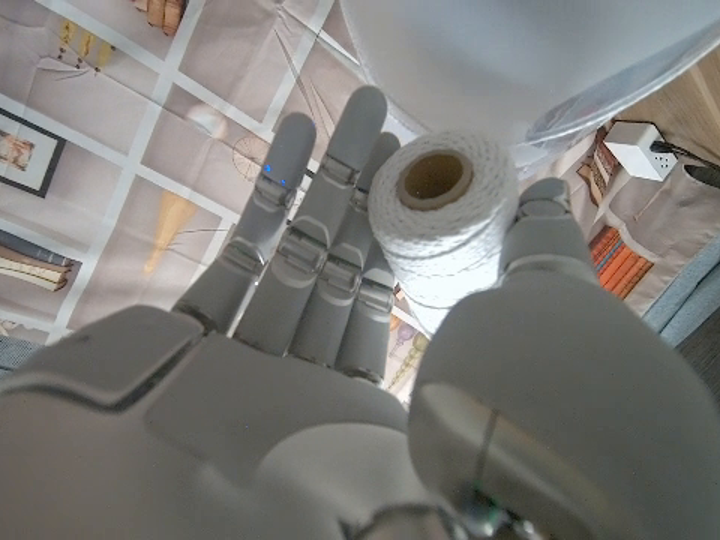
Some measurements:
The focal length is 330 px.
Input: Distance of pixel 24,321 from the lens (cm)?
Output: 51cm
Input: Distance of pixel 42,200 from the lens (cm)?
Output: 46cm
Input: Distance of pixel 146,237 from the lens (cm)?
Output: 53cm
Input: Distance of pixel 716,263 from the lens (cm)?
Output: 164cm
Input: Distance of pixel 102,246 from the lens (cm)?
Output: 51cm
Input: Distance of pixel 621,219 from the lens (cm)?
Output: 88cm
